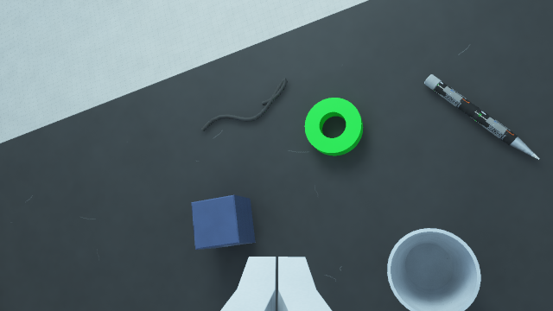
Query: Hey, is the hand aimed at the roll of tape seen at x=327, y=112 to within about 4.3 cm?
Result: No.
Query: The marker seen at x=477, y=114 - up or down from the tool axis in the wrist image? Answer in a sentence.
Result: It has to go up to point at the marker seen at x=477, y=114.
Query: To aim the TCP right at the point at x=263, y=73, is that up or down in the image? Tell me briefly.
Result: Up, in the image.
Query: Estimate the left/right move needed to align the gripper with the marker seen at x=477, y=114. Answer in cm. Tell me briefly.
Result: Just about 21.8 cm to the right.
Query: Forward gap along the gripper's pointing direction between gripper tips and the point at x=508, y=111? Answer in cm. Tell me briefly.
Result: Still 33.8 cm.
